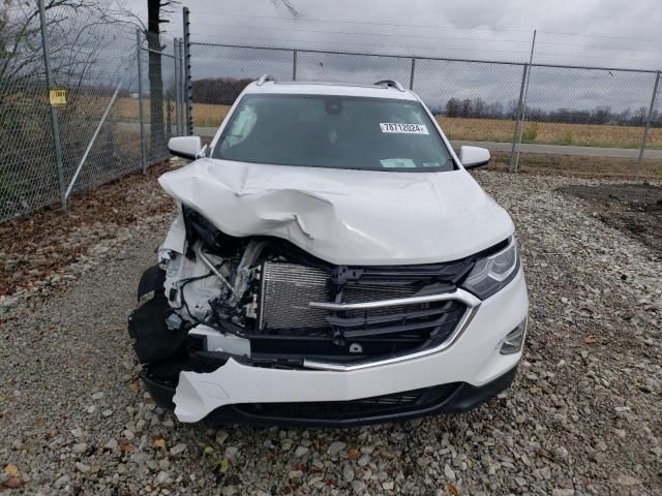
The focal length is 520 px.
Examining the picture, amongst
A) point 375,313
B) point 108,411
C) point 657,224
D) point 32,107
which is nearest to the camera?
point 375,313

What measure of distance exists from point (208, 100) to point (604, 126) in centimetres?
955

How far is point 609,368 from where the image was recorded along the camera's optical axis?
11.2ft

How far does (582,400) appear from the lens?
3.07m

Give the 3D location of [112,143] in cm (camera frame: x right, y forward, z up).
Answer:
(-343, 812, 165)

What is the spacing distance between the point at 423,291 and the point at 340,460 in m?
0.96

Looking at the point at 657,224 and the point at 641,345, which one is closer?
the point at 641,345

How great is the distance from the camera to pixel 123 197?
7.39m

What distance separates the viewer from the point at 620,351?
3.65m

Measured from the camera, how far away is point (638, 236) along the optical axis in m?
6.54

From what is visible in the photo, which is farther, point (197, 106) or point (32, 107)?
point (197, 106)

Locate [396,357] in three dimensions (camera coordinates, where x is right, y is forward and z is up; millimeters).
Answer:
(278, 2188, -462)

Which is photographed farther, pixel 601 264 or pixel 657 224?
pixel 657 224

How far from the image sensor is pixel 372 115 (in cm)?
396

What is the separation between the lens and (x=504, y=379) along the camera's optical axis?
2449mm

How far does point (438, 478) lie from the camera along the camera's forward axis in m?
2.43

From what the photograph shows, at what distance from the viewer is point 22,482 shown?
90.4 inches

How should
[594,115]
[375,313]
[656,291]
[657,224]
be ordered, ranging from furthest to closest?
[594,115]
[657,224]
[656,291]
[375,313]

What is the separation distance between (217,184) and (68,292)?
238 centimetres

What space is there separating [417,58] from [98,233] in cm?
749

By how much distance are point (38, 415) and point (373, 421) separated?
1808 mm

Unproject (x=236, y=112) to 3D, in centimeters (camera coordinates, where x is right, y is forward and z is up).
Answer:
(-73, 397, 104)

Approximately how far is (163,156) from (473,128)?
7.72m
